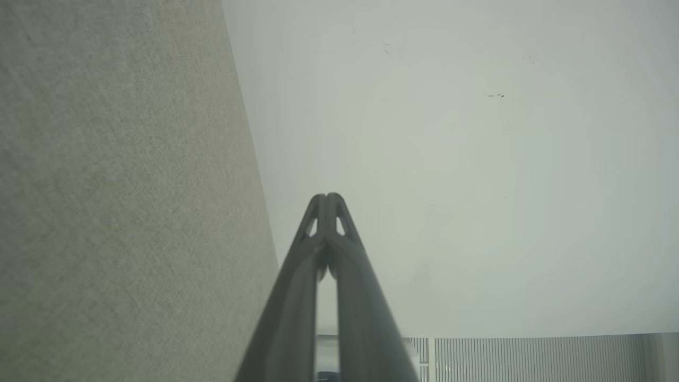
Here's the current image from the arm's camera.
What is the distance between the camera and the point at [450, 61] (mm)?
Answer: approximately 533 mm
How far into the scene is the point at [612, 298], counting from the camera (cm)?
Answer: approximately 87.5 cm
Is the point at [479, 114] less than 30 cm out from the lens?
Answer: no
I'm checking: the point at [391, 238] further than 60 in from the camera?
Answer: no
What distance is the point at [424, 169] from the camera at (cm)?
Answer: approximately 68.8 cm
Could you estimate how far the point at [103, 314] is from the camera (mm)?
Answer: approximately 149 mm
